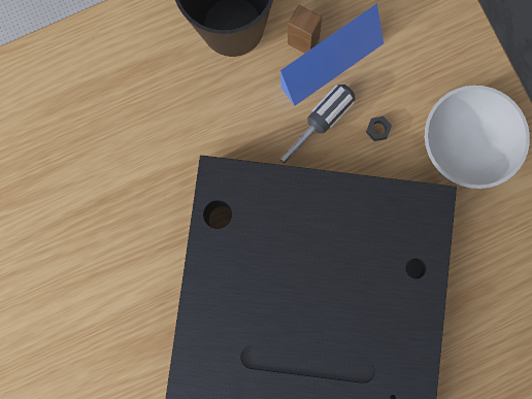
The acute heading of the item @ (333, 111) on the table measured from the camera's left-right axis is 47°.
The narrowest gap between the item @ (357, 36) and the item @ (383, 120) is 0.05 metres.
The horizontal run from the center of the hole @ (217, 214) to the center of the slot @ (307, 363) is 0.14 metres.
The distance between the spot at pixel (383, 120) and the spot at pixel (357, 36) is 0.08 metres.
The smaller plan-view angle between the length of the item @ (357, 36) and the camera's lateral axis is 35°.
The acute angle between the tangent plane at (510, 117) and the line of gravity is 29°.
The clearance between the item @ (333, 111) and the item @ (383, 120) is 0.02 metres.
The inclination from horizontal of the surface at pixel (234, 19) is 0°.
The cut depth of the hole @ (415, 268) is 0.02 metres.
